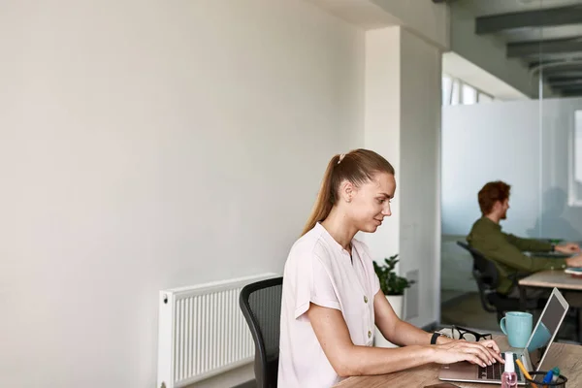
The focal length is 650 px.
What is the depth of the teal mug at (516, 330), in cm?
214.8
